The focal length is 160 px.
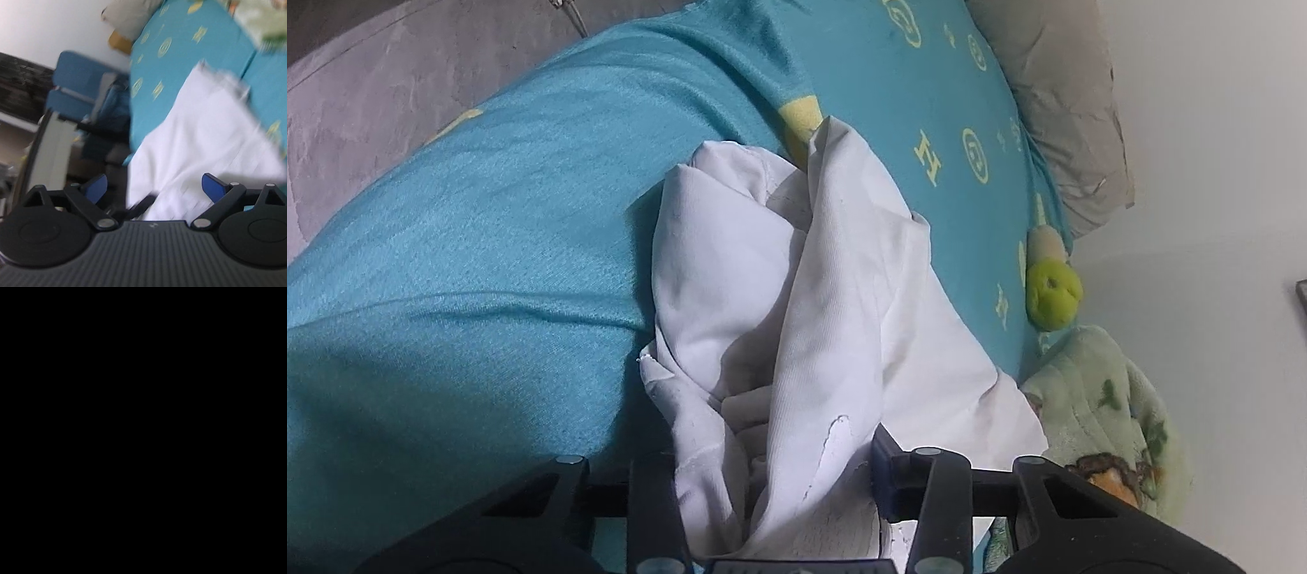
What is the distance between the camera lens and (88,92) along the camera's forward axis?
137.3 cm

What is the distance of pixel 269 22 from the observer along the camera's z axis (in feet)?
0.447

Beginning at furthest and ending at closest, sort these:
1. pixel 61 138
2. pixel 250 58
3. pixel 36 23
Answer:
pixel 36 23
pixel 61 138
pixel 250 58

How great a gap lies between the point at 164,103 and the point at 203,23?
25.5 centimetres

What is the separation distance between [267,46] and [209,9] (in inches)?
12.32

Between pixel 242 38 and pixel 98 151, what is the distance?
1334 millimetres

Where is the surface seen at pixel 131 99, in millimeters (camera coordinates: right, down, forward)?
(-51, -182, 655)

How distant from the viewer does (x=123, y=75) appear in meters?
1.243

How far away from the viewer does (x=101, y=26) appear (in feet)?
3.245

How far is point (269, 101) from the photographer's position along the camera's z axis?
162mm

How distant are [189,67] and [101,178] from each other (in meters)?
0.336

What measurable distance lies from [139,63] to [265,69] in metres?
0.638

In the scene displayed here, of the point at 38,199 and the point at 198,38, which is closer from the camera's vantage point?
the point at 38,199

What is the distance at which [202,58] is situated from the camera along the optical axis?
30.9cm

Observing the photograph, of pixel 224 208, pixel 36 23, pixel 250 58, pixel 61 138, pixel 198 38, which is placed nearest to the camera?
pixel 224 208

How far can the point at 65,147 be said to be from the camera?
0.745m

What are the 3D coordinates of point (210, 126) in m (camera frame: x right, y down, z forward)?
(0.090, -0.022, 0.206)

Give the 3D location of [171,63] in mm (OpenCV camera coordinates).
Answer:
(78, -232, 434)

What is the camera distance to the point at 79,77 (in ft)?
4.147

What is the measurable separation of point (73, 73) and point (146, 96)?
3.418ft

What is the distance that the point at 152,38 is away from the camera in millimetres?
668

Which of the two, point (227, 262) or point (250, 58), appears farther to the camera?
point (250, 58)

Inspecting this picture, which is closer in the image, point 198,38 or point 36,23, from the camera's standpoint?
point 198,38
